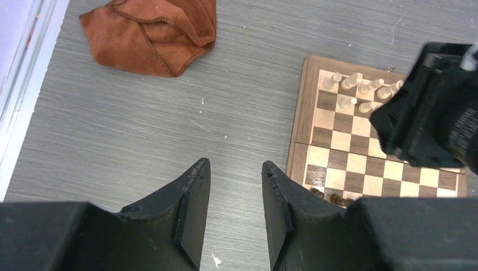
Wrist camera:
Q1. From the camera, how far is the rust cloth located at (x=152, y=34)? Answer in a sentence.
A1. It's 35 cm away.

Q2. The rust cloth, relative to the gripper: left side or right side? Tell me briefly.
A2. Left, as far as I can tell.

